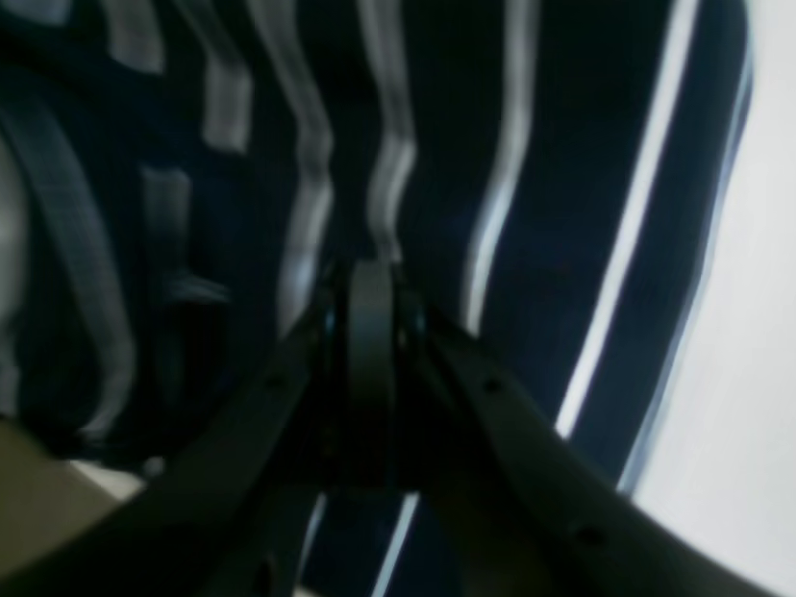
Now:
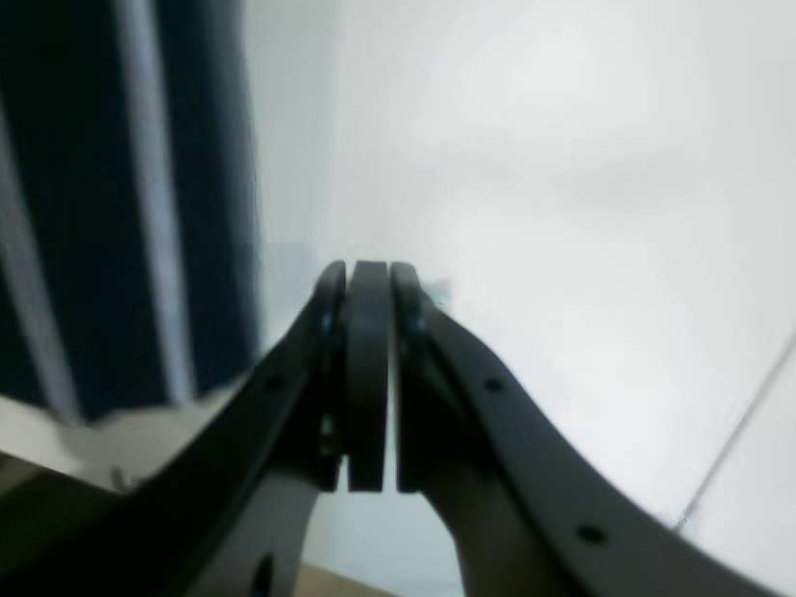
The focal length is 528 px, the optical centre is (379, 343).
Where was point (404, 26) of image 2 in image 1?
[754, 412]
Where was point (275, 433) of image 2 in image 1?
on the gripper
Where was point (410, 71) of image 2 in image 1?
[751, 445]
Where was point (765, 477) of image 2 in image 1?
out of view
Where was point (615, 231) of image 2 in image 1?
out of view
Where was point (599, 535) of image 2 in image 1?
on the gripper
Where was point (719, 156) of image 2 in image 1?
out of view
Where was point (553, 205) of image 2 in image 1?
out of view
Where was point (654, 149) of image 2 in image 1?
out of view
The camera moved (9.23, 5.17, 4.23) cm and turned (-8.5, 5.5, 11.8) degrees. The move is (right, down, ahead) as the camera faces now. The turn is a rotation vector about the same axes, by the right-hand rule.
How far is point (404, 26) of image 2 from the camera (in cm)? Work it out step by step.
In image 1: (754, 412)
Lens distortion: small
Corrected for the turn = (754, 412) rotated by (8.5, -5.5, -11.8) degrees = (681, 264)
Shift in x = 681 - 404 = 277 px
Pixels from centre = 681 - 379 = 302 px
Depth = (focal length * move right - pixels from centre * move ahead) / shift = (528 * 9.23 - 302 * 4.23) / 277 = (4873.44 - 1277.46) / 277 = 3595.98 / 277 = 13.0 cm
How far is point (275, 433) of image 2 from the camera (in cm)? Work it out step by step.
In image 1: it moves with the camera, so can't triangulate
Depth: about 7.2 cm
